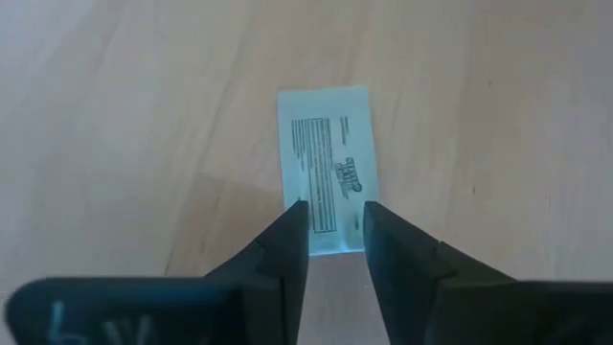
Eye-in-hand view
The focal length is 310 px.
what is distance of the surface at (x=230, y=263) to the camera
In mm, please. 64 millimetres
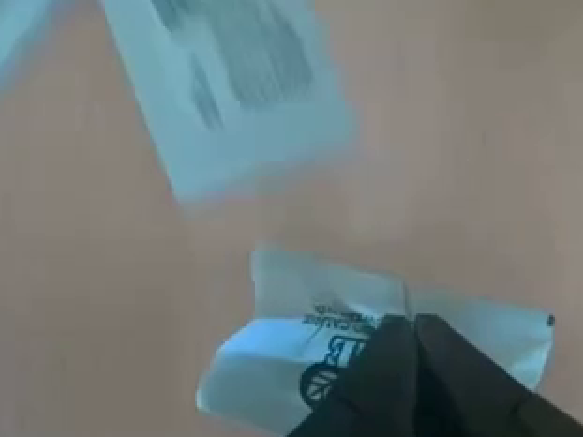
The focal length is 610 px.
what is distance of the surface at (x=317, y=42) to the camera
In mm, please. 118 millimetres
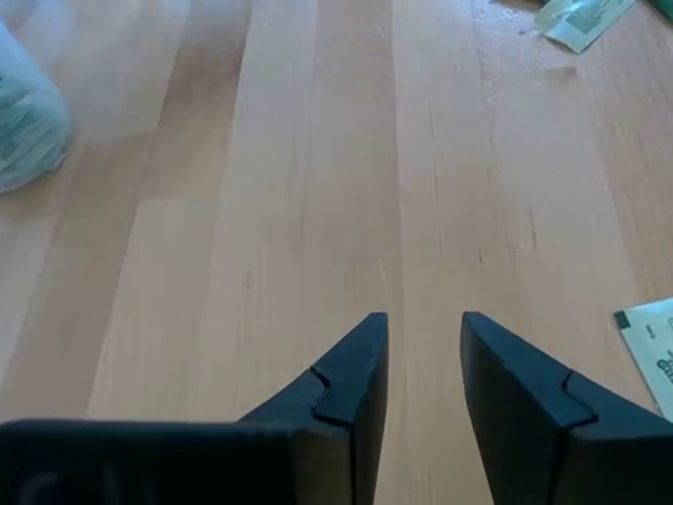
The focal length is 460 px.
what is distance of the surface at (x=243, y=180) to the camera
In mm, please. 241 millimetres
